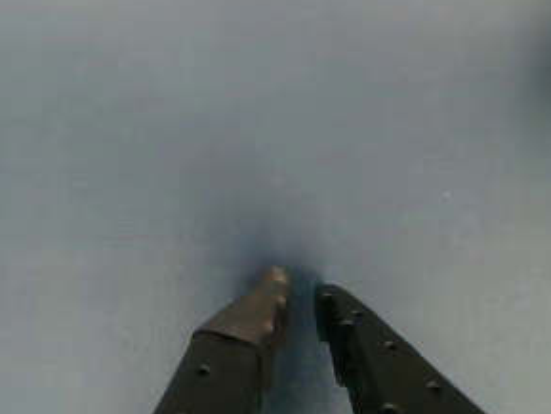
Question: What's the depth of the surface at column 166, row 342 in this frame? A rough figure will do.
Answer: Around 137 millimeters

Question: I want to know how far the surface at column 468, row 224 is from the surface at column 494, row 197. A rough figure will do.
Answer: Around 10 millimeters

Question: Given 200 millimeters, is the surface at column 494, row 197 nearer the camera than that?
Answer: Yes

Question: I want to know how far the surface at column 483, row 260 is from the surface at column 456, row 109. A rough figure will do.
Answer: Around 42 millimeters

